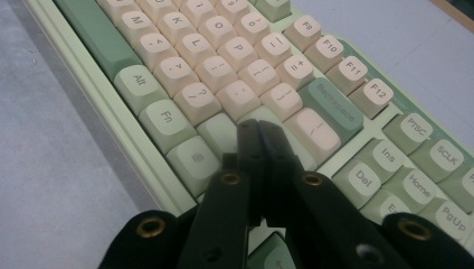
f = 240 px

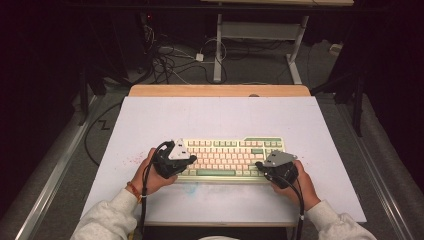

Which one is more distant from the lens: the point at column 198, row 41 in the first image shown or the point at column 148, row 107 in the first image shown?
the point at column 198, row 41 in the first image shown
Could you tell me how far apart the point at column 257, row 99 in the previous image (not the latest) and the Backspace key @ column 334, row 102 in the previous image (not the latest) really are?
1.6 in
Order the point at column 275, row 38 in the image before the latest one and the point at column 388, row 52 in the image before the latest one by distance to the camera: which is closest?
the point at column 275, row 38 in the image before the latest one
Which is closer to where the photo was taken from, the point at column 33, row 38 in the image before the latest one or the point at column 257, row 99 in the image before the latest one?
the point at column 257, row 99 in the image before the latest one
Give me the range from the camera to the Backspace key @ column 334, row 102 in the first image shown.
5.0 in
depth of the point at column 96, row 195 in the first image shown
4.4 in
